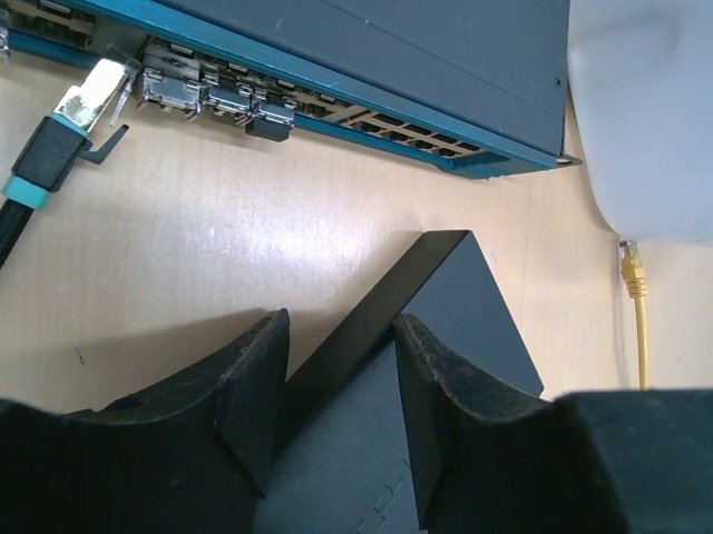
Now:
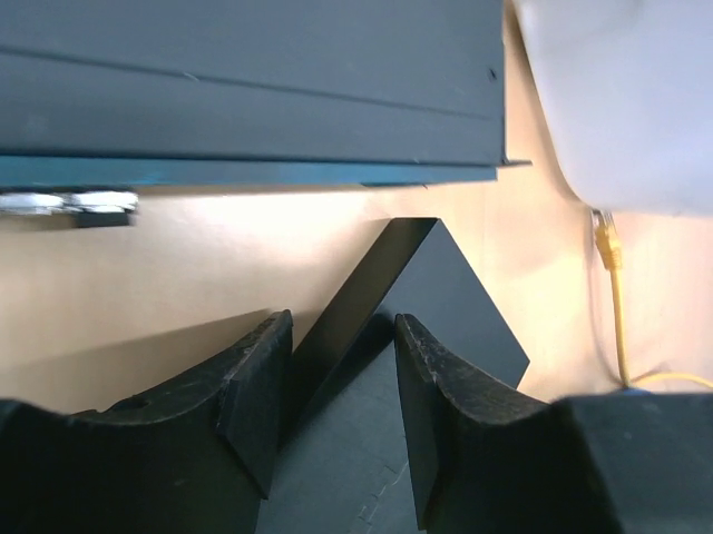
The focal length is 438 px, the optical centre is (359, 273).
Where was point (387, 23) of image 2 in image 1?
[490, 24]
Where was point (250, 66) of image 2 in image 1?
[402, 27]
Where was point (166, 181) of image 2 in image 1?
[342, 91]
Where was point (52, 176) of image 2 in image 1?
[279, 64]
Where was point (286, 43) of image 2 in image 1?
[426, 19]
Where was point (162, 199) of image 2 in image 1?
[296, 138]
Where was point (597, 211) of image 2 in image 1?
[624, 243]
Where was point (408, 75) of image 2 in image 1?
[500, 65]
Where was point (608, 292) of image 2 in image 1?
[630, 324]
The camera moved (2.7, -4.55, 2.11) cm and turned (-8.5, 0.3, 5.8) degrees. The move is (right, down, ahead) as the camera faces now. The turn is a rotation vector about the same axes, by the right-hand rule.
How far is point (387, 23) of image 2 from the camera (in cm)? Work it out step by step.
Match in image 1: (490, 24)
Lens distortion: small
With the camera's turn undone = (490, 24) rotated by (8.5, -0.3, -5.8) degrees = (469, -84)
Parallax in y = -84 − 23 = -107 px
Pixels from centre = -84 − 273 = -357 px
Depth = (focal length × move down − pixels from centre × move ahead) / parallax = (438 × (-4.55) − (-357) × 2.11) / (-107) = (-1992.9 − (-753.27)) / (-107) = -1239.63 / (-107) = 11.6 cm
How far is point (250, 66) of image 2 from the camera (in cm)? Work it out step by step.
Match in image 1: (402, 27)
Lens distortion: small
With the camera's turn undone = (402, 27) rotated by (8.5, -0.3, -5.8) degrees = (373, -70)
Parallax in y = -70 − 66 = -136 px
Pixels from centre = -70 − 273 = -343 px
Depth = (focal length × move down − pixels from centre × move ahead) / parallax = (438 × (-4.55) − (-343) × 2.11) / (-136) = (-1992.9 − (-723.73)) / (-136) = -1269.17 / (-136) = 9.3 cm
